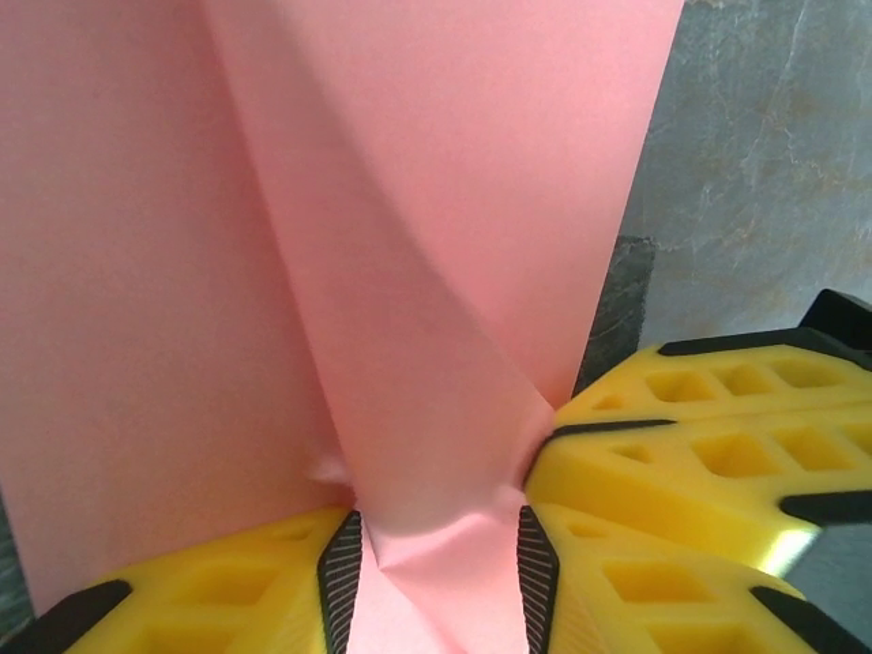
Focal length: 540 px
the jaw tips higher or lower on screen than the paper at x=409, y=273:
lower
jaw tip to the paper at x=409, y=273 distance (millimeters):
46
